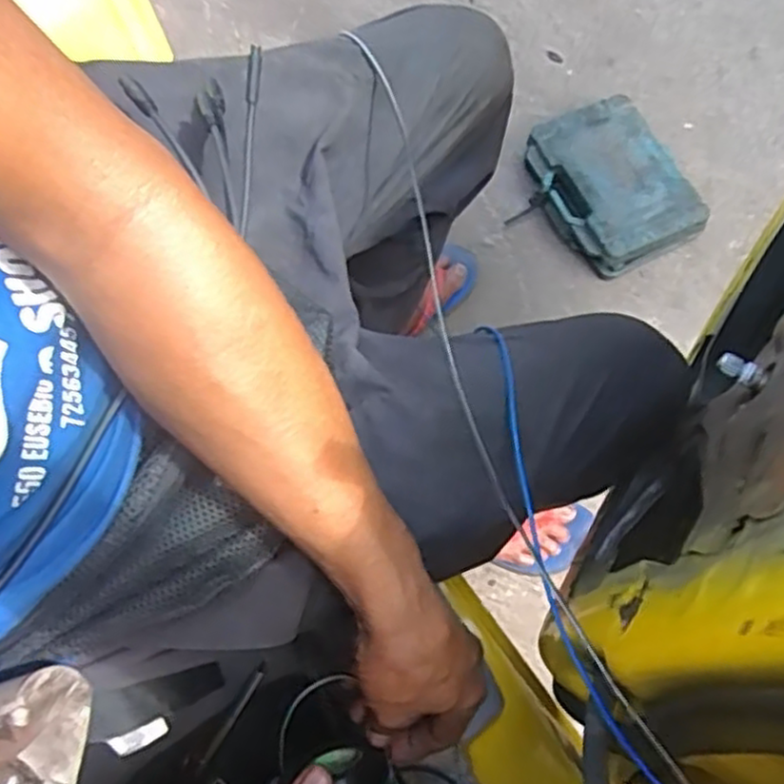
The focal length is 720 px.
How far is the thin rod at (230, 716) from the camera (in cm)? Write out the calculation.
Edges: (264, 665), (197, 775)
True size ≈ 12.4 cm
Apparent size = √((264 − 197)² + (775 − 665)²) = 129 px
Depth = focal length × true size / apparent size = 720 × 12.4 / 129 = 69.2 cm
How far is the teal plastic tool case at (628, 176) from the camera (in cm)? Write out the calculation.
Edges: (557, 116), (658, 256)
True size ≈ 25.2 cm
Apparent size = √((658 − 557)² + (256 − 116)²) = 173 px
Depth = focal length × true size / apparent size = 720 × 25.2 / 173 = 104.9 cm
